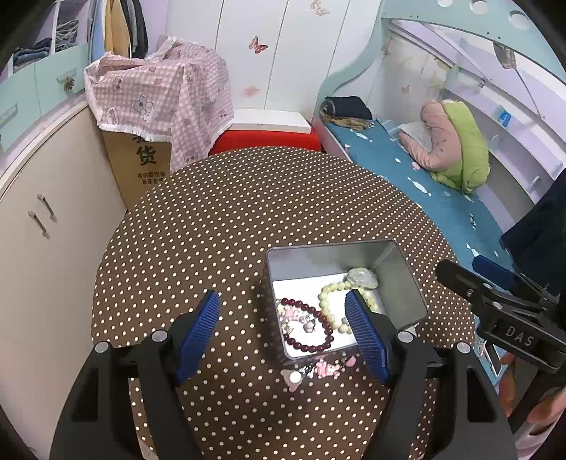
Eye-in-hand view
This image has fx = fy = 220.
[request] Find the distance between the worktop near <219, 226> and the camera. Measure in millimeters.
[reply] 285 millimeters
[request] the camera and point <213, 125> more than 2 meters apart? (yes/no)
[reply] no
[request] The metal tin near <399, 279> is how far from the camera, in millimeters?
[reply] 215 millimeters
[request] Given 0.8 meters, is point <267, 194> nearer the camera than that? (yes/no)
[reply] yes
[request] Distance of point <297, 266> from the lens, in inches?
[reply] 8.8 inches
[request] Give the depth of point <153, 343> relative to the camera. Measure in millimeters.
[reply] 64 millimeters
